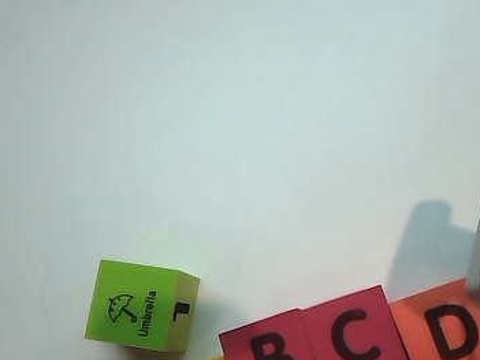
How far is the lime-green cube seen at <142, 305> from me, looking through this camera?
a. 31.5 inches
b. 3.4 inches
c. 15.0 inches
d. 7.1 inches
c
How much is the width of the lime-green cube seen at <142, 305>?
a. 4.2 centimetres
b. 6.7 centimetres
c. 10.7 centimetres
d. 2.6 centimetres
b
